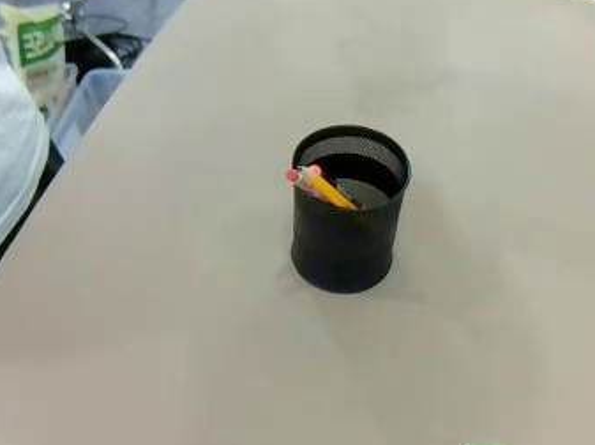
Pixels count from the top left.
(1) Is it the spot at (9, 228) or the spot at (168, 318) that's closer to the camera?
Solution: the spot at (168, 318)
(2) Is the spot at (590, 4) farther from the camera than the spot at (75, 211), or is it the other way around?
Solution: the spot at (590, 4)
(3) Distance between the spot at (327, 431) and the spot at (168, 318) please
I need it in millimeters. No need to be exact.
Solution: around 151 mm
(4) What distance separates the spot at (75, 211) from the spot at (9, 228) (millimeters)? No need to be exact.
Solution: around 181 mm
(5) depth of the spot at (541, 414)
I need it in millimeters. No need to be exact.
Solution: around 429 mm
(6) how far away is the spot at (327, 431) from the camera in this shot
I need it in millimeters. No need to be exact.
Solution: around 423 mm
